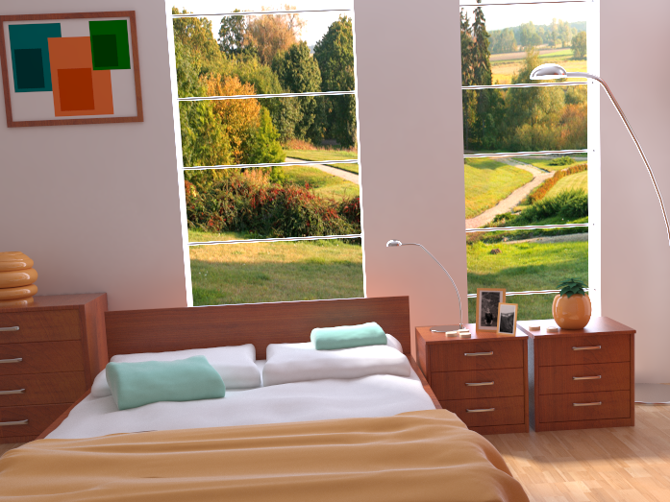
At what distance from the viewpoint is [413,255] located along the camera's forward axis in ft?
14.0

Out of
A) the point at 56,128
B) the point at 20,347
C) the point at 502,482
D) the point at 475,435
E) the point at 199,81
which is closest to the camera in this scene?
the point at 502,482

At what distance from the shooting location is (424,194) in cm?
423

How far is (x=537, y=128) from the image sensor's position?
20.0 ft

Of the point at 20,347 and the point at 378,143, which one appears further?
the point at 378,143

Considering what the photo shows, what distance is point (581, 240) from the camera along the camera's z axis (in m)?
6.08

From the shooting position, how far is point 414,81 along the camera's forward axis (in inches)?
165

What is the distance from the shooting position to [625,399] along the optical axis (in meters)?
3.63

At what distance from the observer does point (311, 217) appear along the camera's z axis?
6321mm

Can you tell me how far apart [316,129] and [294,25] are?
2.44 ft

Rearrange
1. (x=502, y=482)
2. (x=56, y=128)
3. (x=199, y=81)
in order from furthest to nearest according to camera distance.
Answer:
1. (x=199, y=81)
2. (x=56, y=128)
3. (x=502, y=482)

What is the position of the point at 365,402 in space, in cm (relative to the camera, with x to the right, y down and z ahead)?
(11, 56, 312)

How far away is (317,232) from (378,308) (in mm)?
2372

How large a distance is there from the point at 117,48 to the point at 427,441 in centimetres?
260

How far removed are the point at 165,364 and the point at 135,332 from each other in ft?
2.33

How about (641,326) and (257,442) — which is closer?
(257,442)

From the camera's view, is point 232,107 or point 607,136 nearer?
point 607,136

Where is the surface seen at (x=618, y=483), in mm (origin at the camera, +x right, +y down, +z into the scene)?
(1013, 830, 2981)

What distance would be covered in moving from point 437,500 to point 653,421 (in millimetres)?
1950

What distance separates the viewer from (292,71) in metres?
6.23

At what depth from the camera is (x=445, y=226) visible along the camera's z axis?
4252mm

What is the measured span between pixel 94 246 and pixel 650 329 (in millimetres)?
2829

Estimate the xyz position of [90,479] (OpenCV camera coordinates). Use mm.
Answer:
(-679, 637, 2358)
